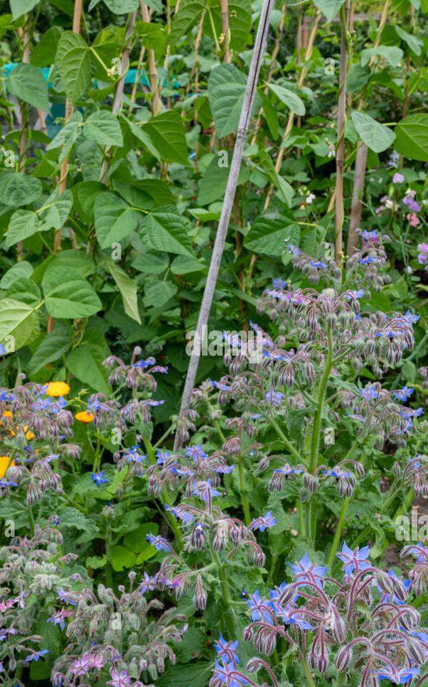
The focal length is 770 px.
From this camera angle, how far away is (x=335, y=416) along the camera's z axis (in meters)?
1.98

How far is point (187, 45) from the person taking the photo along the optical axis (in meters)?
5.13

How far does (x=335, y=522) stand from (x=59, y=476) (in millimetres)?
897

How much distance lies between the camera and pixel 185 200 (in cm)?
325

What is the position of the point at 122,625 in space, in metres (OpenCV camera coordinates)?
(-0.18, 0.55, 1.47)

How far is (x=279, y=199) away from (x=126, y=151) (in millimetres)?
568

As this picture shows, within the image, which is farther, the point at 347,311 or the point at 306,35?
the point at 306,35

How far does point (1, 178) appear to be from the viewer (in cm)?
267

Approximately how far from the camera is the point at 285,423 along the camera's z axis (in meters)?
2.01

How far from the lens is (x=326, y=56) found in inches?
265

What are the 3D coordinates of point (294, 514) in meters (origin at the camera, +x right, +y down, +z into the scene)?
(0.20, 0.43, 1.90)

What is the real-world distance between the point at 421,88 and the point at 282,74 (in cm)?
173

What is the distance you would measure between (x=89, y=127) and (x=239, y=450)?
1.11 metres

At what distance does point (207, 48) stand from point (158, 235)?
522 centimetres

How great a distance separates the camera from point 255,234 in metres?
2.50

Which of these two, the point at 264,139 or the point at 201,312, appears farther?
the point at 264,139

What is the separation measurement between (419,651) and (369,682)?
0.09m

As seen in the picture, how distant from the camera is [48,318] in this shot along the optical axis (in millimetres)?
2602

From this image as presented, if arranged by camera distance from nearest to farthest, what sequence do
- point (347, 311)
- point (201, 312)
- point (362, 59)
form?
1. point (347, 311)
2. point (201, 312)
3. point (362, 59)

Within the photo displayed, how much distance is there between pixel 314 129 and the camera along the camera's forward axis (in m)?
4.16

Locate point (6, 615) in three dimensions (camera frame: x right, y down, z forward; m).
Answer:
(-0.42, 0.55, 1.52)

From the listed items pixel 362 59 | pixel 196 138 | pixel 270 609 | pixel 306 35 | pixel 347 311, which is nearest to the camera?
pixel 270 609

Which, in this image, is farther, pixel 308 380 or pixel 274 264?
pixel 274 264
